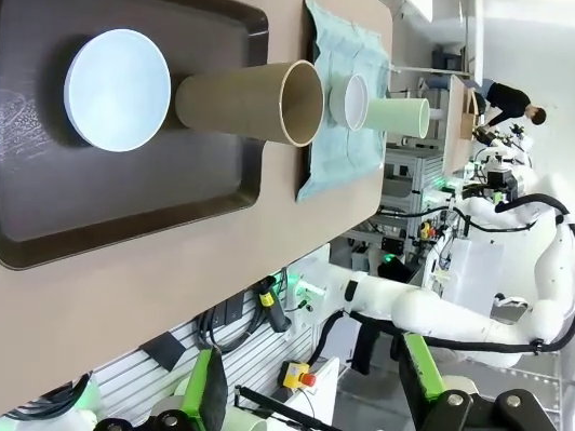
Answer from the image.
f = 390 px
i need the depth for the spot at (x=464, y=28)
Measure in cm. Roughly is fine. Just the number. 385
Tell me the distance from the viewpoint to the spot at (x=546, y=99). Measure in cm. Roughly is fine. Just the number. 438
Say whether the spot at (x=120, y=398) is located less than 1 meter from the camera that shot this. yes
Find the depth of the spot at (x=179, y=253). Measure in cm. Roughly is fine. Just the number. 51
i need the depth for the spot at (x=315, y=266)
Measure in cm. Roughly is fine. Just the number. 110
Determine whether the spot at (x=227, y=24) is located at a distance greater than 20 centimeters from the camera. yes
